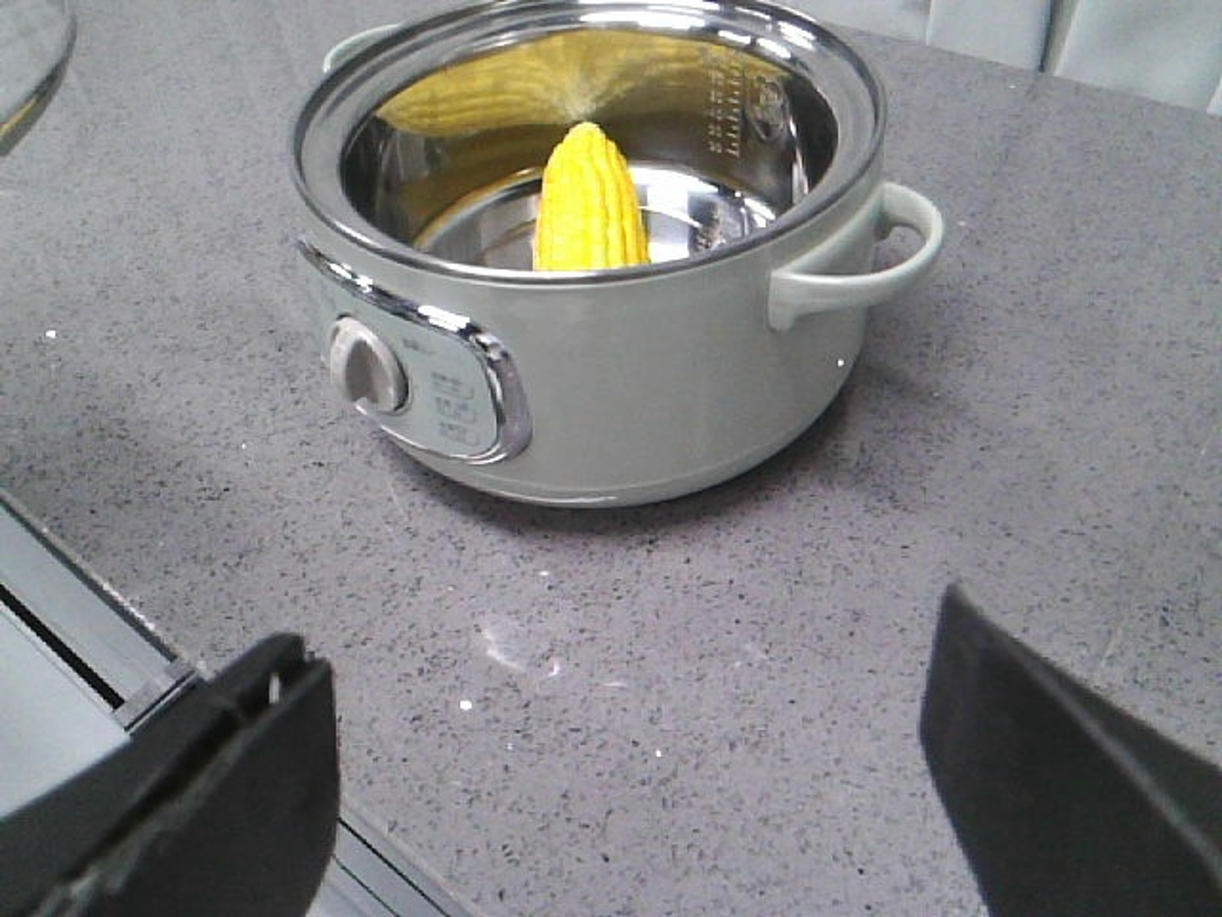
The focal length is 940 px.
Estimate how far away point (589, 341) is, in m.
0.318
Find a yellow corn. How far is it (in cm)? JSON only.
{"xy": [587, 228], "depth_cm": 39.7}
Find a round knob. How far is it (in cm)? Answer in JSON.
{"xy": [367, 373], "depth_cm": 35.6}
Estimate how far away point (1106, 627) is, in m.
0.358
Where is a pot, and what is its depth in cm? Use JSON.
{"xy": [617, 386], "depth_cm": 33.4}
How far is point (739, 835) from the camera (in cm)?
31.2
